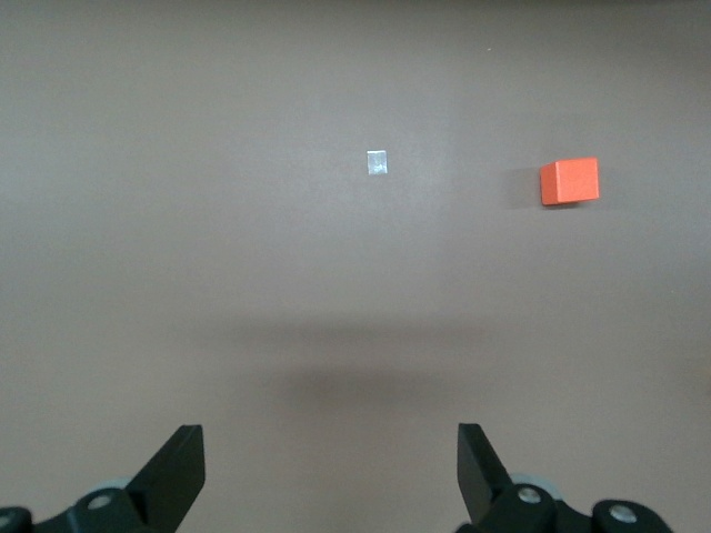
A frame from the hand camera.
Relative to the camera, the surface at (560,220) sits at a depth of 55.7 centimeters.
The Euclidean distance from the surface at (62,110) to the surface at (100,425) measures 42.6 centimeters.
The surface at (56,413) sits 58.9 centimeters from the camera.
